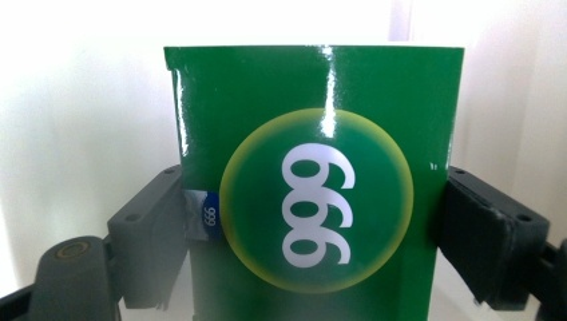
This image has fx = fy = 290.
i need the depth for point x=325, y=248
I need it in centimeters.
Answer: 8.0
Point to a green box, then give the depth in centimeters.
Answer: x=314, y=181, 7.6 centimeters
Camera-to-point x=316, y=158 range? I need it in centimeters.
Answer: 7.5
